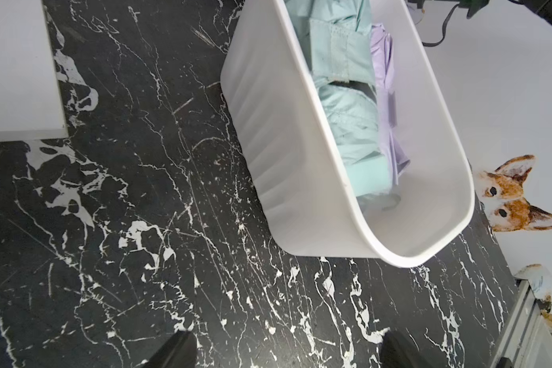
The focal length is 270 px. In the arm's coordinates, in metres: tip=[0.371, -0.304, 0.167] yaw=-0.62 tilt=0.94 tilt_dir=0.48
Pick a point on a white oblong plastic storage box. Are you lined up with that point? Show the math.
White oblong plastic storage box: at (318, 224)
Spot straight below the gripper: (193, 316)
Gap right in the picture ≈ 0.061 m
Gap up in the picture ≈ 0.061 m
Picture right, in the arm's axes = (cos(yaw), sin(yaw)) = (cos(-0.62), sin(-0.62)) = (0.814, -0.581)
Picture up, in the arm's axes = (-sin(yaw), cos(yaw)) = (0.581, 0.814)
Move = gap right × picture right + gap up × picture up = 0.061 × (0.814, -0.581) + 0.061 × (0.581, 0.814) = (0.085, 0.014) m
Goal = tip + move = (0.371, -0.304) + (0.085, 0.014) = (0.456, -0.290) m
Length of the move = √(0.085² + 0.014²) = 0.086 m
Lined up (within 0.02 m)? 0.086 ≥ 0.02, so no
